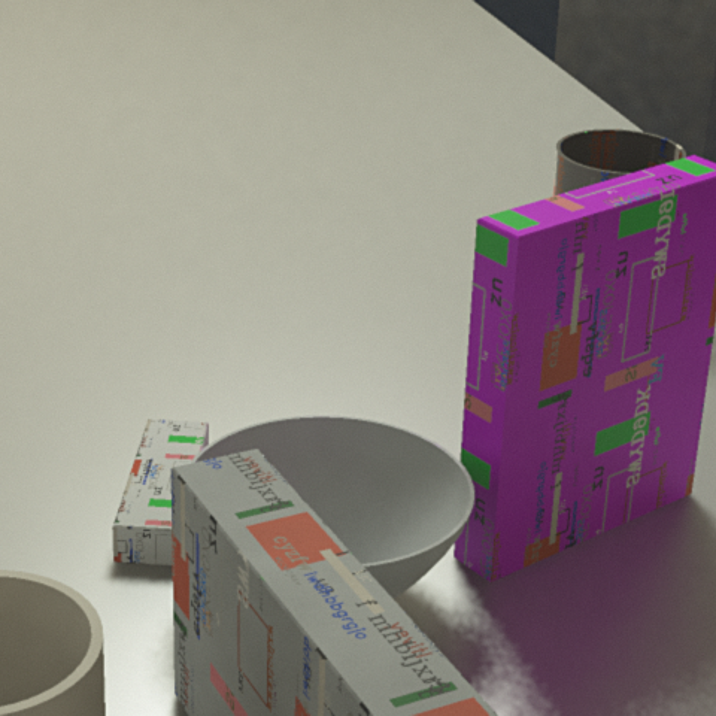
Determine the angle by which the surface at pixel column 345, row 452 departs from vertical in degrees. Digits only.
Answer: 28
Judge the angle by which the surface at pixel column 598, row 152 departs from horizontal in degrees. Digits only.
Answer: 89
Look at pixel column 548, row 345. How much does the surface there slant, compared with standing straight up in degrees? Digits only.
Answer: 0
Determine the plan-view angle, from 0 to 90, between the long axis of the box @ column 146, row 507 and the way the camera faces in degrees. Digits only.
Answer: 2
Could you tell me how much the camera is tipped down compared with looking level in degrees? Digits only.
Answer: 27
